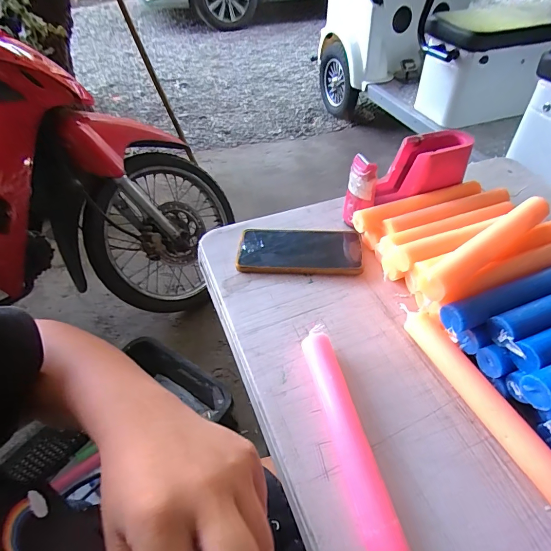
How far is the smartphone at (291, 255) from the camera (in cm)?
49.1
